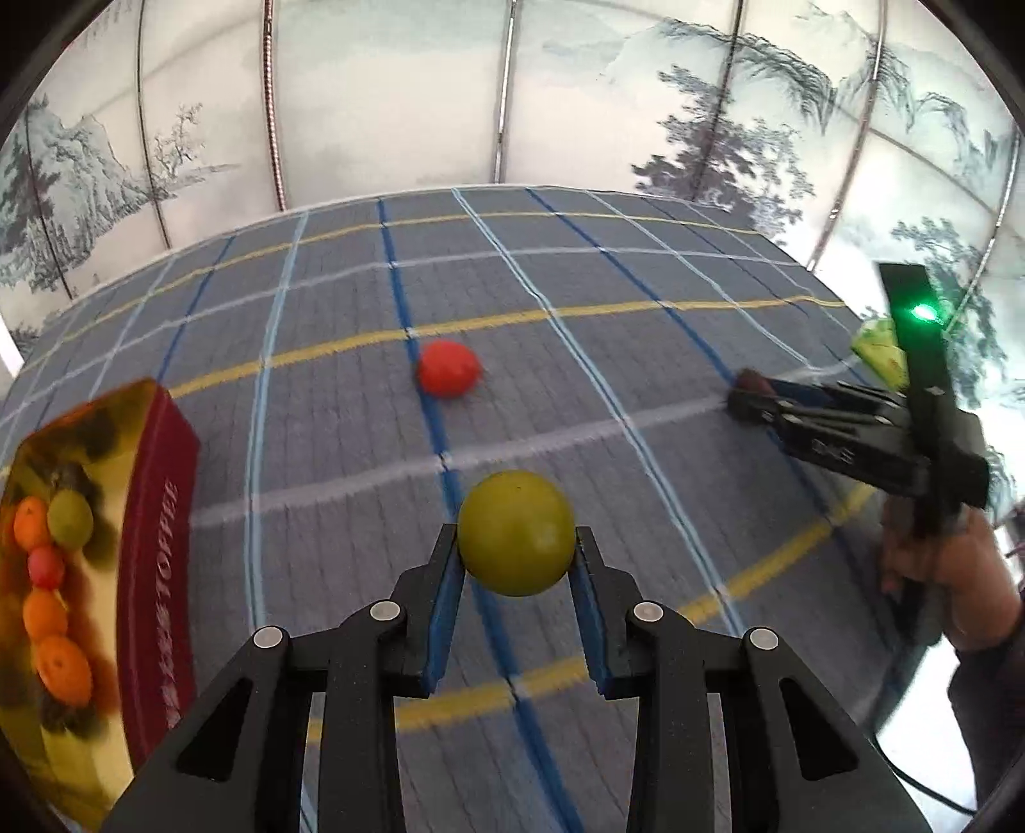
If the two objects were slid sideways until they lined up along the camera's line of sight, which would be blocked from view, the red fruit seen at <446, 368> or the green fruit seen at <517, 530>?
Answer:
the red fruit
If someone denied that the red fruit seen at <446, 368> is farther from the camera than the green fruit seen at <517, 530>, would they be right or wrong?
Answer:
wrong
